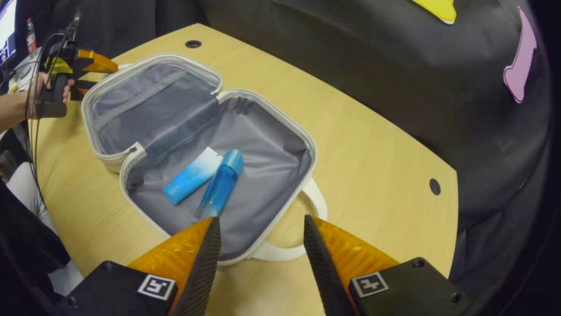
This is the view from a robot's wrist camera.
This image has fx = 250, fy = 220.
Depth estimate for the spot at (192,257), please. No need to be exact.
10 cm.
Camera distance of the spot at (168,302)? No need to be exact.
6 cm.
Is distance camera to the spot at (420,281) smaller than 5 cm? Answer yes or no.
No.
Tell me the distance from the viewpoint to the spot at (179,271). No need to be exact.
9 cm.
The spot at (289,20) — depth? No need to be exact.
60 cm.
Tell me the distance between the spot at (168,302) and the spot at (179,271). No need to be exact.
3 cm.
